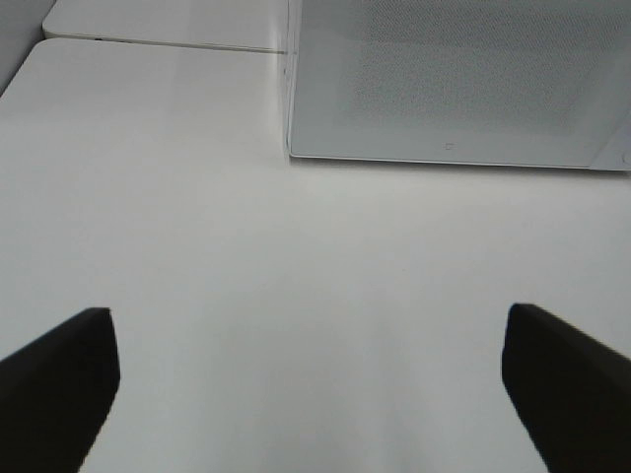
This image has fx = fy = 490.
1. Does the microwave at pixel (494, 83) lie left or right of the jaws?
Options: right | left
right
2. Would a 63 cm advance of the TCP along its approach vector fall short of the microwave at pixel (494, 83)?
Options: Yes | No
No
